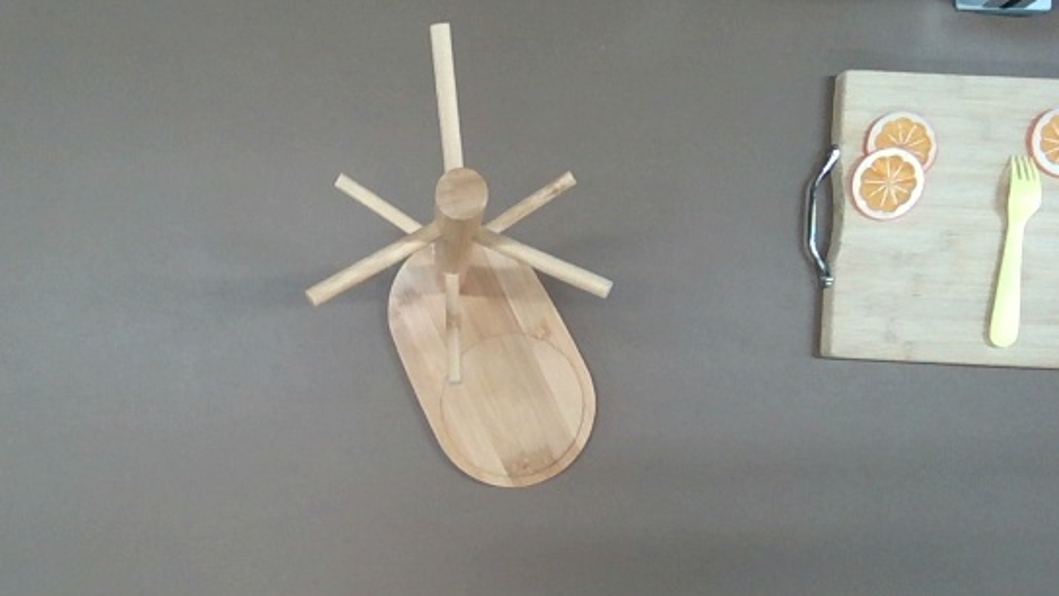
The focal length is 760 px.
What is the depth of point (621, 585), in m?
0.644
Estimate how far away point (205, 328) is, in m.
0.630
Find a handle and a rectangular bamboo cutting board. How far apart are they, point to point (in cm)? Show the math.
Handle: at (810, 213), depth ~ 63.5 cm
Rectangular bamboo cutting board: at (910, 297), depth ~ 62.6 cm
Gap in the image plane ~ 10.7 cm
Depth gap = 63.5 - 62.6 = 0.9 cm
Total distance = sqrt(gap in the image plane**2 + depth gap**2) = sqrt(10.7**2 + 0.9**2) = 10.7 cm
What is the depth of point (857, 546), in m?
0.647
